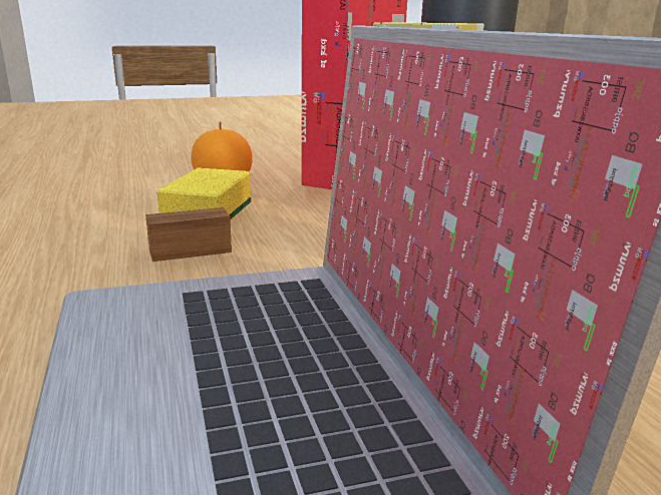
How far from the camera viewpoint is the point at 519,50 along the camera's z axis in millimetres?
255

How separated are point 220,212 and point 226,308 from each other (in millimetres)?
157

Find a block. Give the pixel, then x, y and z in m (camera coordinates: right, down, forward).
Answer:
(189, 233), at (-0.132, -0.013, 0.542)

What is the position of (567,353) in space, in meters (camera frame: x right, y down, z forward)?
(0.089, 0.040, 0.224)

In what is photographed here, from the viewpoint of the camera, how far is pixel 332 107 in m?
0.744

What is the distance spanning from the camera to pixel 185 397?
1.069 ft

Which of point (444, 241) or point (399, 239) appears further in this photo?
point (399, 239)

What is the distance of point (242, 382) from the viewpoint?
1.119ft

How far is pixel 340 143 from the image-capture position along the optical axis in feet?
1.537

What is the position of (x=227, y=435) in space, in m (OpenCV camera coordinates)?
(-0.053, 0.096, 0.295)

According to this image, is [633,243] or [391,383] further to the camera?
[391,383]

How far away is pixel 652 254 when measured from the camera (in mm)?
189

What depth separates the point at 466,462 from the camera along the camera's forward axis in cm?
28.4

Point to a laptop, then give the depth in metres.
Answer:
(407,334), 0.351 metres

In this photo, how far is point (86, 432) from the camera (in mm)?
295

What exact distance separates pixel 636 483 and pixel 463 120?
19.8 cm

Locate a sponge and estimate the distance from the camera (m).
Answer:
(207, 191), 0.621 m

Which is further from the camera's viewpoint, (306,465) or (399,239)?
(399,239)

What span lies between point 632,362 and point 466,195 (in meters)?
0.119

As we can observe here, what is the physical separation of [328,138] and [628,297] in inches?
23.33
